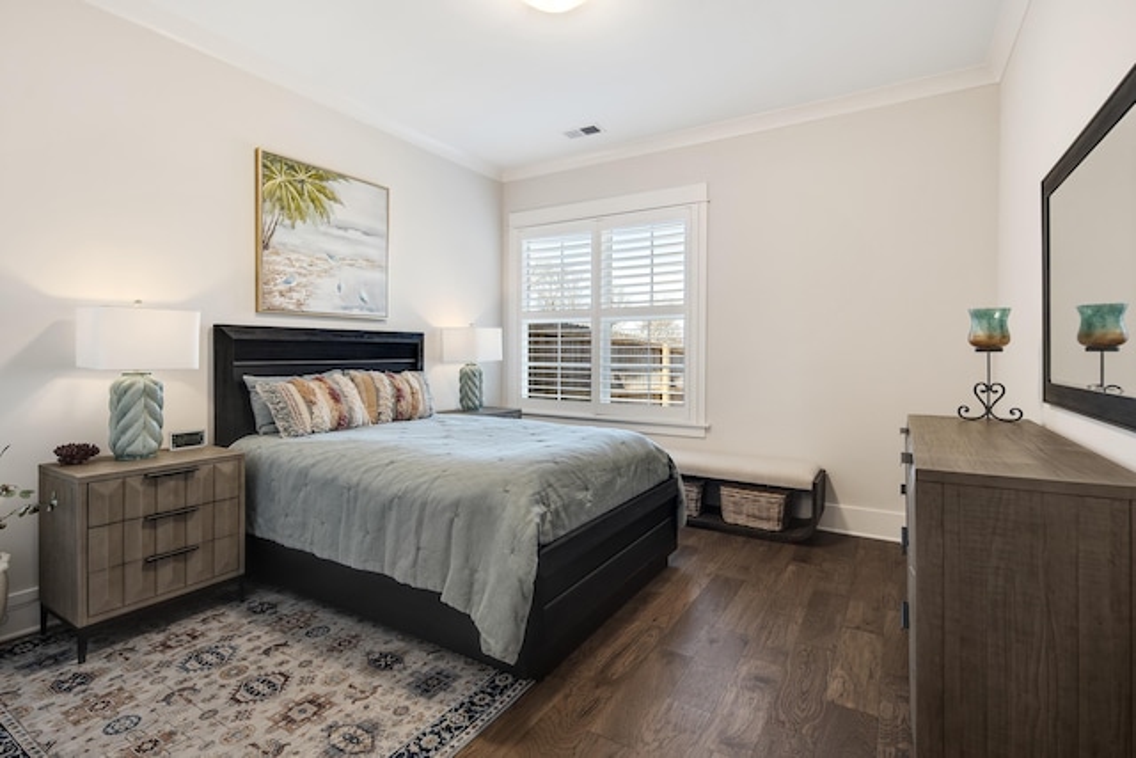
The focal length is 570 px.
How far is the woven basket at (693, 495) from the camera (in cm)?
384.6
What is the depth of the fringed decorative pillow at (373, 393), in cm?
352.1
